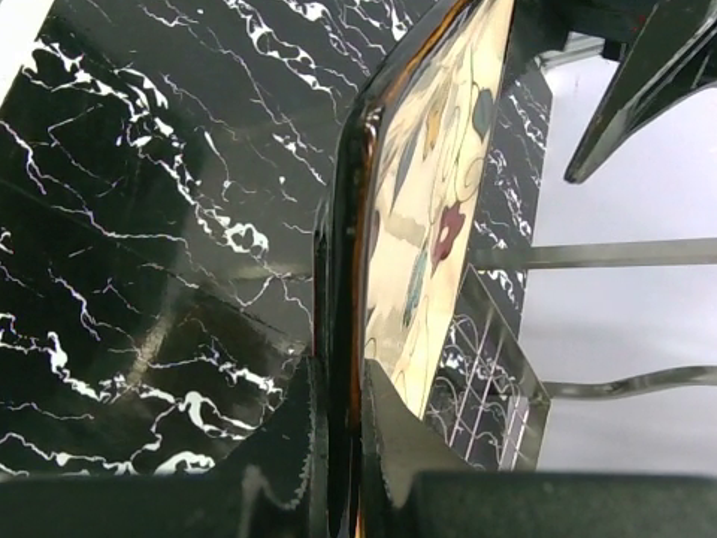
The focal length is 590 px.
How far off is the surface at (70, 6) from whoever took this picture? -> 342 mm
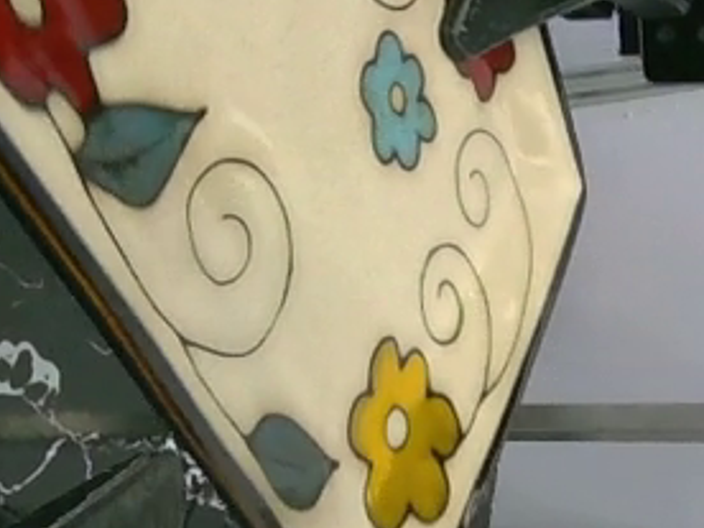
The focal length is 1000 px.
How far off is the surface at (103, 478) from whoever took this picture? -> 135 mm
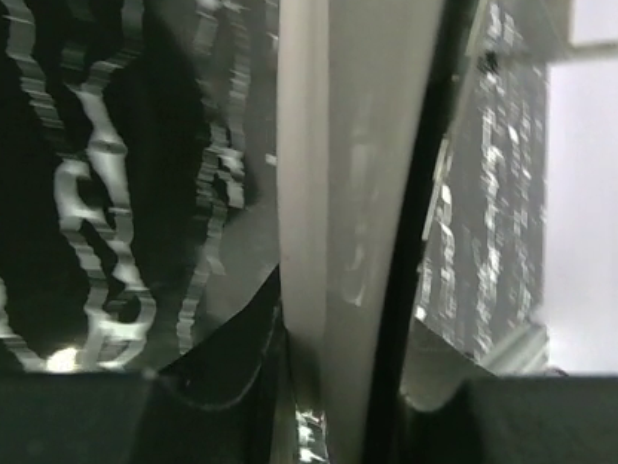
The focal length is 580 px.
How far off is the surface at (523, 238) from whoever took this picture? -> 724 mm
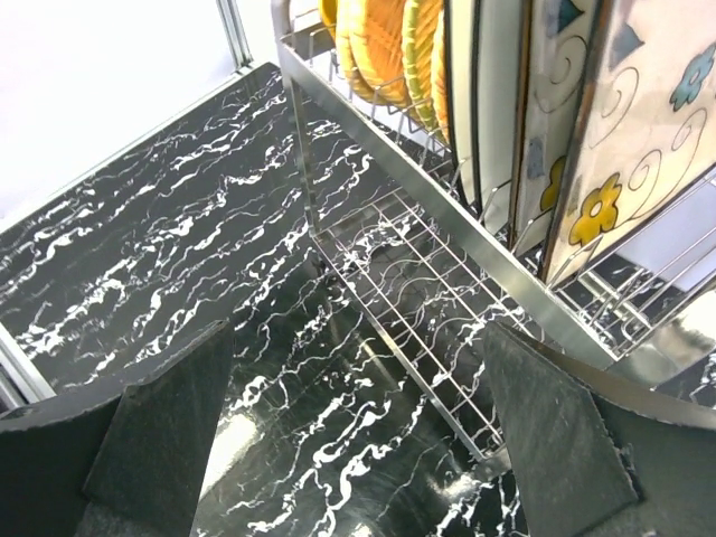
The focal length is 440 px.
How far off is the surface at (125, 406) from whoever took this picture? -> 82 mm
